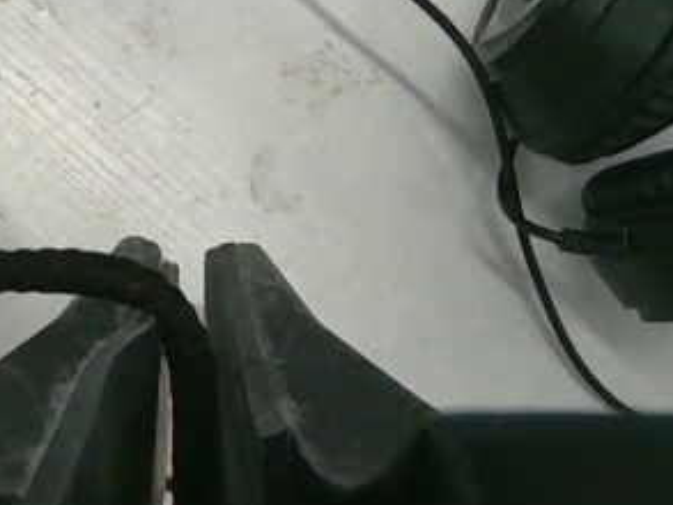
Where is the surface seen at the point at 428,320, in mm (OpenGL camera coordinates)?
(32, -23, -375)

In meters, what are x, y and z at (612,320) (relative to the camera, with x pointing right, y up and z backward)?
(0.099, -0.023, -0.387)

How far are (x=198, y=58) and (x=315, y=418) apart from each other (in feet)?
0.986

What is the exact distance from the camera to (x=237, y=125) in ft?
1.203

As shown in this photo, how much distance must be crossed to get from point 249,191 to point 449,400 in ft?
0.340

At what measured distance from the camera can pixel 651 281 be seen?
32.2 cm

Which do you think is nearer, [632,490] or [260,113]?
[632,490]

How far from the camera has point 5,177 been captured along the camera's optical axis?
1.148ft

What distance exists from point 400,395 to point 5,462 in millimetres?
36

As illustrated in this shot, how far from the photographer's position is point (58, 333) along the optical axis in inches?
3.94

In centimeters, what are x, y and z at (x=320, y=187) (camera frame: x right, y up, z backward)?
(-0.7, 2.5, -37.1)

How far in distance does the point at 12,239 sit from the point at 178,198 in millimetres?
61

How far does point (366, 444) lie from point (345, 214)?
0.297 m

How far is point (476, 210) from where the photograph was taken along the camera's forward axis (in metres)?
0.381

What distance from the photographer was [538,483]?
0.035 metres

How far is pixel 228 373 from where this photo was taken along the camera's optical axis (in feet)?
0.324

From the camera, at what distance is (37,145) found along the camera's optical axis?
1.157ft

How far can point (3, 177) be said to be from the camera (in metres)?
0.350

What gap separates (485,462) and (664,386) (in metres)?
0.373
